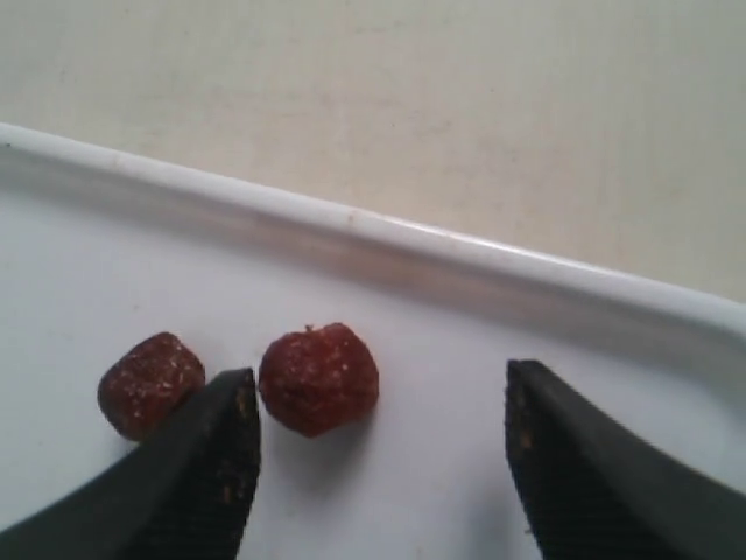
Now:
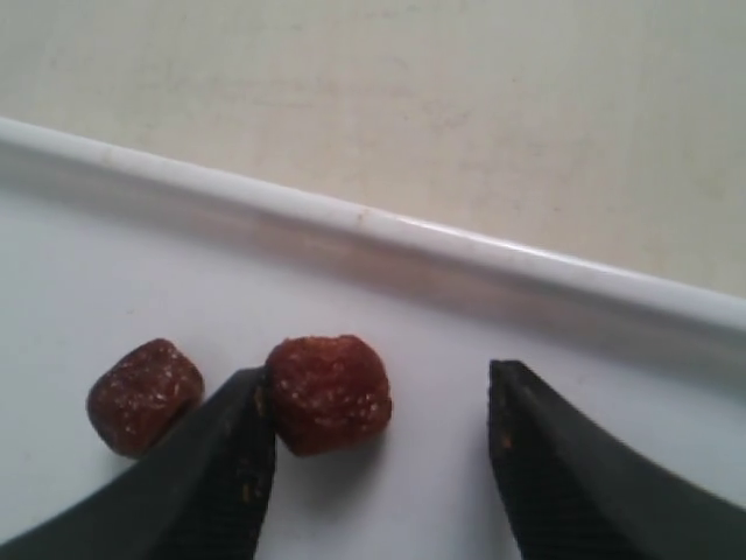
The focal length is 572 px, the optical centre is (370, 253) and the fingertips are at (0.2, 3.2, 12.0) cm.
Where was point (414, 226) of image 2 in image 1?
[400, 227]
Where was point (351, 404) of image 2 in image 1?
[343, 390]
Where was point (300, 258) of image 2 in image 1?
[294, 257]
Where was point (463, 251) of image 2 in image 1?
[445, 249]
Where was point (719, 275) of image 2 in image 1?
[683, 271]
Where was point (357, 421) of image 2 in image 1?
[348, 405]
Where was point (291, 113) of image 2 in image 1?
[288, 122]
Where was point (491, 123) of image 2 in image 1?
[472, 131]
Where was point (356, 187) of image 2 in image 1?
[347, 190]
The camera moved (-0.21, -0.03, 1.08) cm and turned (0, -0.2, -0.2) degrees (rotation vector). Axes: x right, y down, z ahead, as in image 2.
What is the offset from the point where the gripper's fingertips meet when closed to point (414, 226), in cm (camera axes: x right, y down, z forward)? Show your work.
Match in image 1: (400, 227)
Lens distortion: small
With the camera's turn undone = (400, 227) rotated by (0, 0.2, 0.2) degrees = (402, 227)
Shift in x = 402 - 414 = -12 px
Pixels from centre = 402 - 370 = 32 px
Depth = (focal length · move right - pixels from centre · move ahead) / shift = (572 · (-0.21) - 32 · 1.08) / (-12) = (-120.12 - 34.56) / (-12) = -154.68 / (-12) = 12.9 cm
Right of the camera = (x - centre x) · depth / focal length = (414 - 370) · 12.9 / 572 = 1.0 cm
Down from the camera = (y - centre y) · depth / focal length = (226 - 253) · 12.9 / 572 = -0.6 cm
Offset = (right, down, depth) - fingertips = (1.0, -0.6, 12.9) - (0.2, 3.2, 12.0) = (0.8, -3.8, 0.9) cm
Between the fingers? no
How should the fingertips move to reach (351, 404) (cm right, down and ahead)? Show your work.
Match in image 1: (343, 390)
Lens distortion: small
With the camera's turn undone = (343, 390) rotated by (0, 0.2, 0.2) degrees = (345, 390)
Shift in y = 390 - 404 = -14 px
Pixels from centre = 390 - 253 = 137 px
Depth = (focal length · move down - pixels from centre · move ahead) / shift = (572 · (-0.03) - 137 · 1.08) / (-14) = (-17.16 - 147.96) / (-14) = -165.12 / (-14) = 11.8 cm
Right of the camera = (x - centre x) · depth / focal length = (351 - 370) · 11.8 / 572 = -0.4 cm
Down from the camera = (y - centre y) · depth / focal length = (404 - 253) · 11.8 / 572 = 3.1 cm
Offset = (right, down, depth) - fingertips = (-0.4, 3.1, 11.8) - (0.2, 3.2, 12.0) = (-0.6, -0.1, -0.2) cm
Between the fingers? yes
